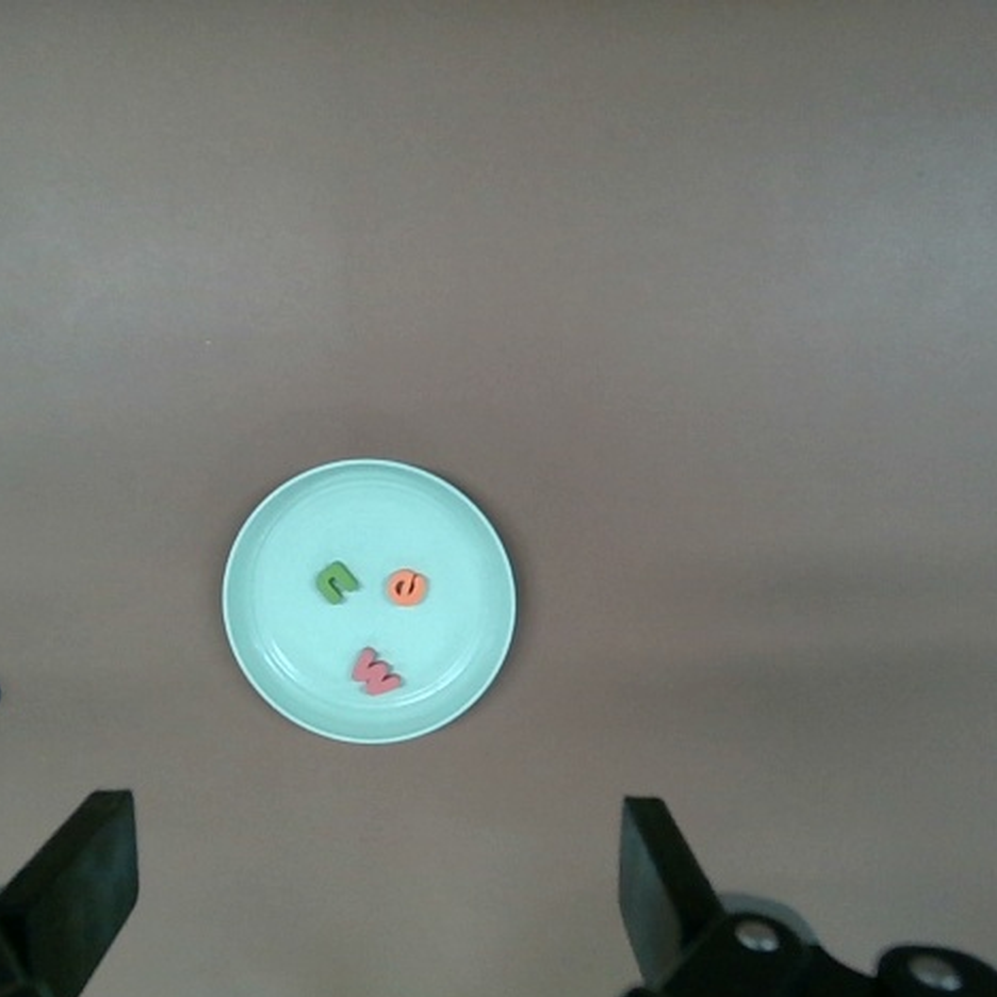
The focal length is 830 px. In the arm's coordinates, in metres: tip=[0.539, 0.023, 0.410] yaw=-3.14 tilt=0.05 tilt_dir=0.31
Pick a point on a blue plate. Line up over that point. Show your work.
Blue plate: pixel (384, 520)
Spot straight below the gripper: (446, 524)
Gap right in the picture: about -0.043 m
Gap up in the picture: about 0.002 m
Picture right, in the arm's axes = (cos(yaw), sin(yaw)) = (cos(-3.14), sin(-3.14)) = (-1.000, -0.002)
Picture up, in the arm's axes = (-sin(yaw), cos(yaw)) = (0.002, -1.000)
Move = gap right * picture right + gap up * picture up = -0.043 * (-1.000, -0.002) + 0.002 * (0.002, -1.000) = (0.043, -0.002) m
Target = tip + move = (0.539, 0.023) + (0.043, -0.002) = (0.582, 0.021) m
Distance to move = sqrt(0.043^2 + (-0.002)^2) = 0.043 m
Lined up before the move (within 0.02 m)? 0.043 >= 0.02, so no
